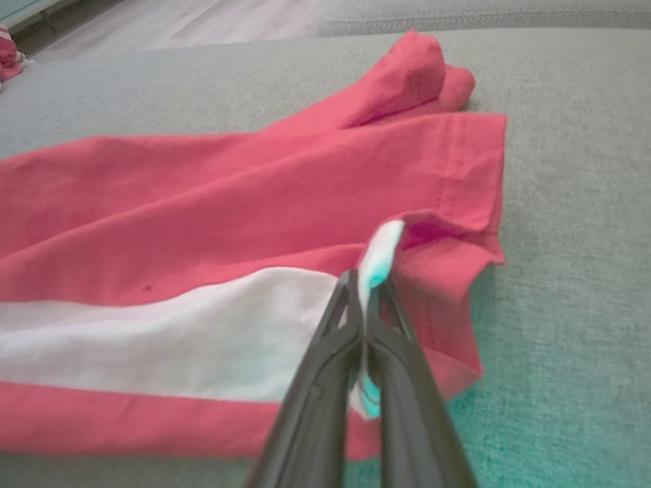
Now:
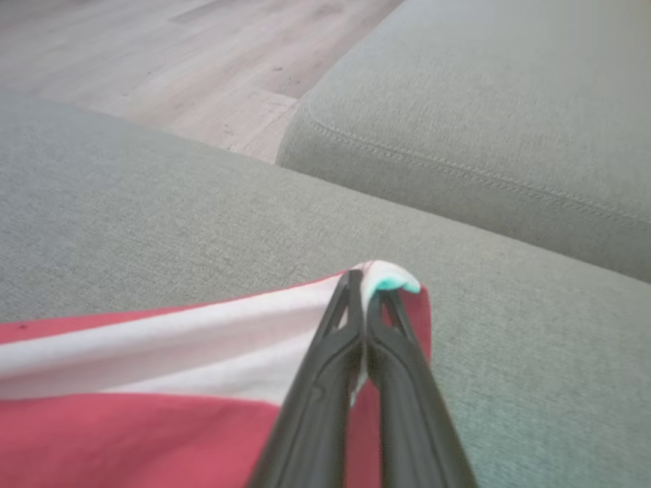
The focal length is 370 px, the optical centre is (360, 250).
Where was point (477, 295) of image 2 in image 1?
[475, 34]
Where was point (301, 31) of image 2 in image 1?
[288, 14]
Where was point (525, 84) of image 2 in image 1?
out of view
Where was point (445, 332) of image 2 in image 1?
[458, 45]
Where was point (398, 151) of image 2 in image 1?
[401, 19]
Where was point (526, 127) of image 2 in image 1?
out of view
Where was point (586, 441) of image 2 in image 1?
[556, 58]
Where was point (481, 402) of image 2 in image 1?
[487, 58]
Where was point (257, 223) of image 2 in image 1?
[319, 41]
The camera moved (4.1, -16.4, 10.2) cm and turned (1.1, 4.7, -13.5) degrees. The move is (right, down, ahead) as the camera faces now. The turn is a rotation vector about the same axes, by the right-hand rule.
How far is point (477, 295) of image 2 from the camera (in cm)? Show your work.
Match in image 1: (475, 34)
Lens distortion: small
Corrected for the turn = (475, 34) rotated by (-1.1, -4.7, 13.5) degrees = (486, 77)
Disparity in y = 77 - 295 = -218 px
Pixels from centre = 77 - 250 = -173 px
Depth = (focal length × move down - pixels from centre × move ahead) / disparity = (370 × (-16.4) - (-173) × 10.2) / (-218) = (-6068 - (-1764.6)) / (-218) = -4303.4 / (-218) = 19.7 cm
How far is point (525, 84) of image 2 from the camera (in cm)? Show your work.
Match in image 1: out of view, so can't triangulate
Estimated depth ≈ 40.1 cm
